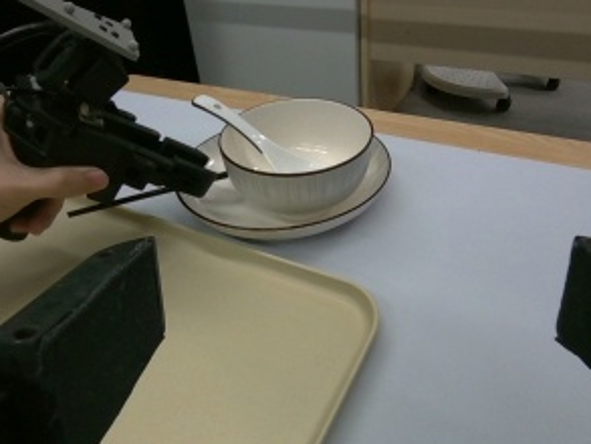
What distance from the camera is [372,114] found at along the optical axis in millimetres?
545

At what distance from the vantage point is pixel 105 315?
0.233ft

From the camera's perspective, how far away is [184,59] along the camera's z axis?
1514mm

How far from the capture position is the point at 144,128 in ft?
1.084

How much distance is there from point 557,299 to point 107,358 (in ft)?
0.915

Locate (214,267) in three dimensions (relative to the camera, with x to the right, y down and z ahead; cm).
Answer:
(-5.7, 3.3, 32.0)

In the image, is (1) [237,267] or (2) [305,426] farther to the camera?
(1) [237,267]

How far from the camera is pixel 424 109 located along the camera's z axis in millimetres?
1859

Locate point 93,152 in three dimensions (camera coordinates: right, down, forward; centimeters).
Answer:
(-12.2, -4.2, 27.3)

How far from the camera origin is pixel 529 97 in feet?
6.032

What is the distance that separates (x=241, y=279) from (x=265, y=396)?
92 millimetres

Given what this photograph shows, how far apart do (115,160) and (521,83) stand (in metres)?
2.110

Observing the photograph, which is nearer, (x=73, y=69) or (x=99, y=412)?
(x=99, y=412)

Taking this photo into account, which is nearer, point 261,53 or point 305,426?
point 305,426

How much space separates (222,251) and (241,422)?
13.2 cm

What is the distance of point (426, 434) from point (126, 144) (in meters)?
0.246

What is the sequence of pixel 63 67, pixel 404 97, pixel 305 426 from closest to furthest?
1. pixel 305 426
2. pixel 63 67
3. pixel 404 97

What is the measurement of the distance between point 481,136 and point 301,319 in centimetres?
33.1

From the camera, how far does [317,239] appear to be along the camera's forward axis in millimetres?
338

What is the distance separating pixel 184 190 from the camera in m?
0.336

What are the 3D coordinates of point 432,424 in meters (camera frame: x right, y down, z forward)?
(0.069, 0.102, 0.216)

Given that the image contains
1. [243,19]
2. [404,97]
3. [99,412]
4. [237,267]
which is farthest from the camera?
[404,97]

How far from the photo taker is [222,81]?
179.8 centimetres
